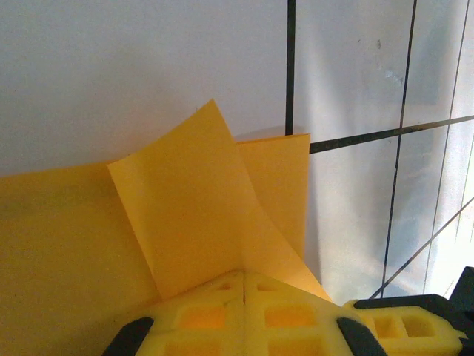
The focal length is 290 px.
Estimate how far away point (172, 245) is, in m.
0.074
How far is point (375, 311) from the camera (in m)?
0.125
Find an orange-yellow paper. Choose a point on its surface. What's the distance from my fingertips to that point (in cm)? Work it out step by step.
Where the fingertips would meet: at (240, 286), depth ≈ 9.4 cm
Orange-yellow paper: at (201, 225), depth ≈ 7.8 cm
Forward = object depth - fingertip depth = 7.8 - 9.4 = -1.6 cm
Right of the fingertips ≈ -1.0 cm
Down from the fingertips ≈ -2.2 cm
Total distance = √(forward² + right² + down²) = √((-1.6)² + (-1.0)² + (-2.2)²) = 2.9 cm
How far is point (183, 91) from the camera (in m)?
0.070
